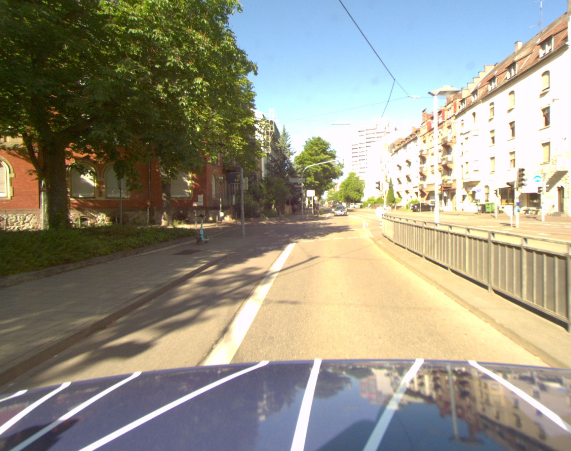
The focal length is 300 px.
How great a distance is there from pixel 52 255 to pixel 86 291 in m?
1.79

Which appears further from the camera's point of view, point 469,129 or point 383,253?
point 469,129

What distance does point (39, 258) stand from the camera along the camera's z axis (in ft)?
22.6

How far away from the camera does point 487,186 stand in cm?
3669

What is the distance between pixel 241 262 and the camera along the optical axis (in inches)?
372

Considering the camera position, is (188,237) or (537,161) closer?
(188,237)

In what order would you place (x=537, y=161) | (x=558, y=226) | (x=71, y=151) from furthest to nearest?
1. (x=537, y=161)
2. (x=558, y=226)
3. (x=71, y=151)

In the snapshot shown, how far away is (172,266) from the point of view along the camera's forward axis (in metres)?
8.56

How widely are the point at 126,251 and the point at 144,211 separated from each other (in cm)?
1682

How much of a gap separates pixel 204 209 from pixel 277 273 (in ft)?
67.2

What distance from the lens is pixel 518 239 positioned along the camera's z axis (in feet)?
37.8

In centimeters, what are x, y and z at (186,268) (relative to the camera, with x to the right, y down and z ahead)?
(-255, 111, 842)

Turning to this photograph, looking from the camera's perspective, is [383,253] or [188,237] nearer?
[383,253]

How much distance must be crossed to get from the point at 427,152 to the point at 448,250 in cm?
5866

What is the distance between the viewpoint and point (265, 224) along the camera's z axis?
2515cm

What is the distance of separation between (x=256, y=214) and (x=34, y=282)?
2280cm

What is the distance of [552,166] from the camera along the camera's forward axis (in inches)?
1005

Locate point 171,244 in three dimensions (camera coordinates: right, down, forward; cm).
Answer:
(-426, 69, 1219)

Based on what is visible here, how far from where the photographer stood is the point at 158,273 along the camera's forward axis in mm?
7821

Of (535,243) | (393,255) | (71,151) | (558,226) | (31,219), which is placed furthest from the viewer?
(31,219)

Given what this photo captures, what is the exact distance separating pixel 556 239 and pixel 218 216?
1943cm

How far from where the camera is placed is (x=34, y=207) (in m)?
21.5

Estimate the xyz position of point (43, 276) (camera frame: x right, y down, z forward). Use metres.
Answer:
(-4.90, 1.01, 6.88)
